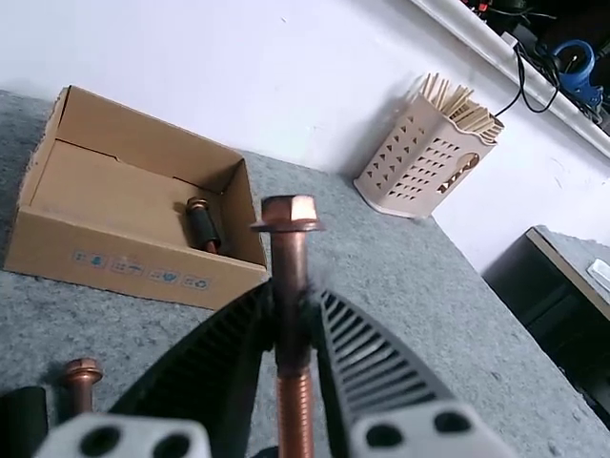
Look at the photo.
(1) Quick sanity check: the surface at 430,276 more than 1 metre out from the camera?
Solution: no
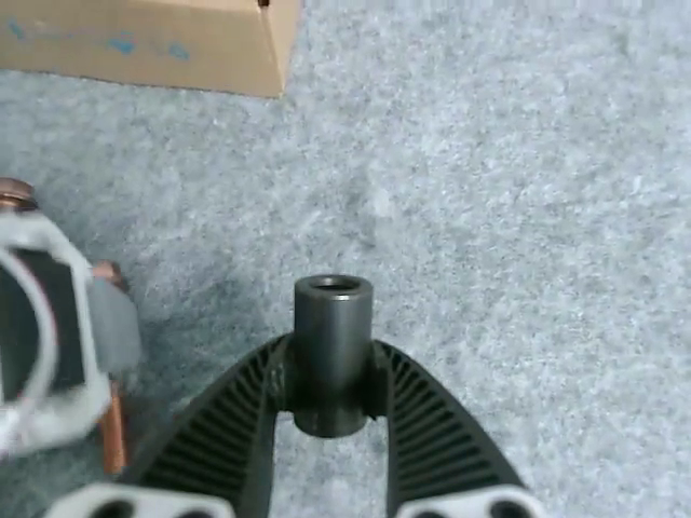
(2) Quick sanity check: the surface at 573,22 more than 0.12 metres out from the camera?
Solution: yes
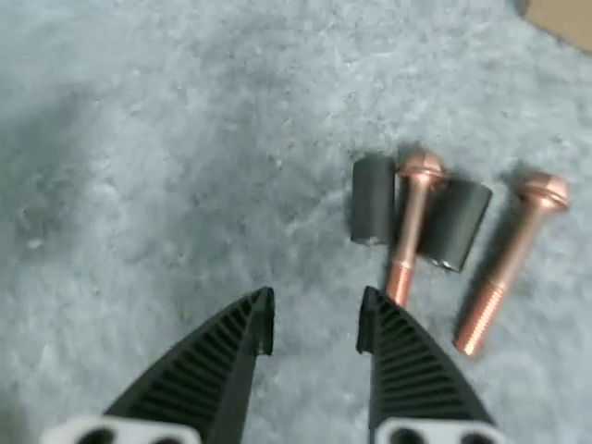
(3) Quick sanity check: the surface at 450,261 more than 0.092 metres out from the camera?
Solution: yes
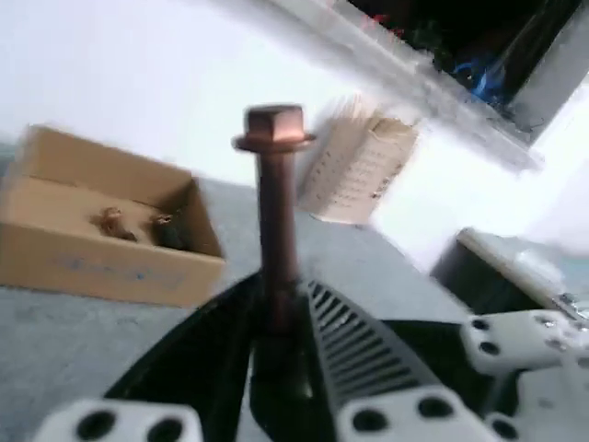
(4) Quick sanity check: the surface at 400,207 more than 2 metres out from the camera?
Solution: no
